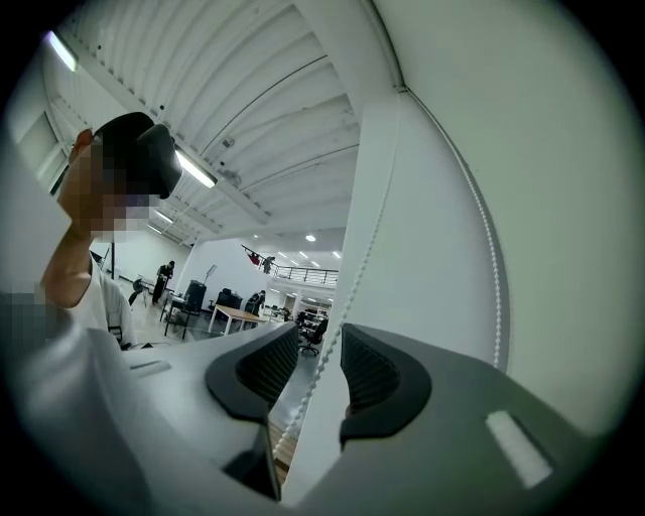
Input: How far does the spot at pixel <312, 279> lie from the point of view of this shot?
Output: It's roughly 452 cm from the lens.
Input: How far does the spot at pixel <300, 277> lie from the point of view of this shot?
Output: It's roughly 455 cm from the lens.
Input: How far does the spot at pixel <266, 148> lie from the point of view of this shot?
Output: It's roughly 125 cm from the lens.
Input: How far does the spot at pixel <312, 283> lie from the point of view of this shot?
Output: It's roughly 452 cm from the lens.
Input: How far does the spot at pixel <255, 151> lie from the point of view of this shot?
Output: It's roughly 129 cm from the lens.
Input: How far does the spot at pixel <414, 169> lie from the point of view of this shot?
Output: It's roughly 23 cm from the lens.
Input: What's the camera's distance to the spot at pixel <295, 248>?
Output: 401 cm or so.
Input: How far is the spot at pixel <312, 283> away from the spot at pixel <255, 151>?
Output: It's about 378 cm.
